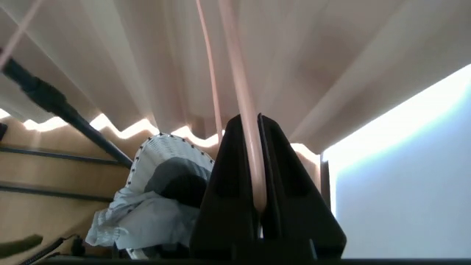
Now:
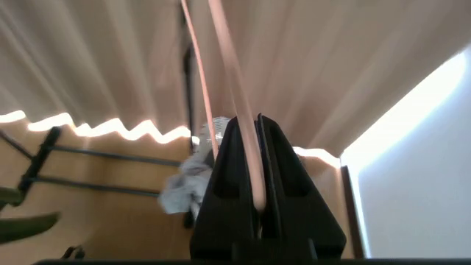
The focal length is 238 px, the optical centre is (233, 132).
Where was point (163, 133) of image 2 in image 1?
[123, 127]
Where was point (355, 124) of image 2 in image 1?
[338, 125]
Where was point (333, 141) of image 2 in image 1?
[314, 137]
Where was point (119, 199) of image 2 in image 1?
[76, 204]
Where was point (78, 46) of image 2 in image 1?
out of view
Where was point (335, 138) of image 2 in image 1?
[317, 134]
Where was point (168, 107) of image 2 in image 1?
[122, 101]
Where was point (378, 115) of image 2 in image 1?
[364, 122]
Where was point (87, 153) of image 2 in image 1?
[38, 152]
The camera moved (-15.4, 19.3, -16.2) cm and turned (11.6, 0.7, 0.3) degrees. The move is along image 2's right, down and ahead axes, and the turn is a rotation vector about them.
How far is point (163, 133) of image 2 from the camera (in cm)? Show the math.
Match in image 1: (123, 127)
Lens distortion: small
Corrected for the turn = (123, 127) rotated by (-11.6, -0.7, -0.3) degrees = (118, 176)
Parallax in x = 118 - 163 = -45 px
Pixels from centre = 118 - 233 = -115 px
Depth = (focal length * move right - pixels from centre * move ahead) / parallax = (238 * (-15.4) - (-115) * (-16.2)) / (-45) = (-3665.2 - 1863) / (-45) = -5528.2 / (-45) = 122.8 cm
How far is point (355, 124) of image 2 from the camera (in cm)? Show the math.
Match in image 1: (338, 125)
Lens distortion: small
Corrected for the turn = (338, 125) rotated by (-11.6, -0.7, -0.3) degrees = (336, 173)
Parallax in y = 173 - 124 = 49 px
Pixels from centre = 173 - 132 = 41 px
Depth = (focal length * move down - pixels from centre * move ahead) / parallax = (238 * 19.3 - 41 * (-16.2)) / 49 = (4593.4 - (-664.2)) / 49 = 5257.6 / 49 = 107.3 cm
